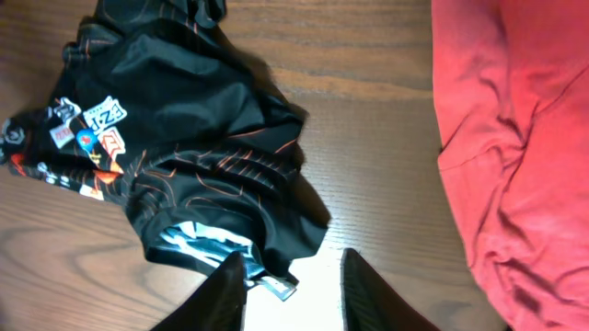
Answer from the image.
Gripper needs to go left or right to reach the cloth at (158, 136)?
left

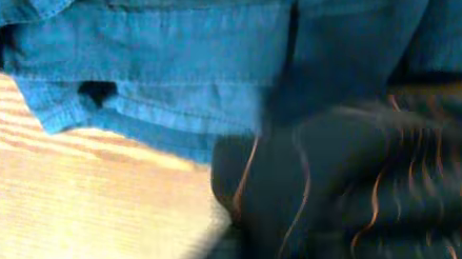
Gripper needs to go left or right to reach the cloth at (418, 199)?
right

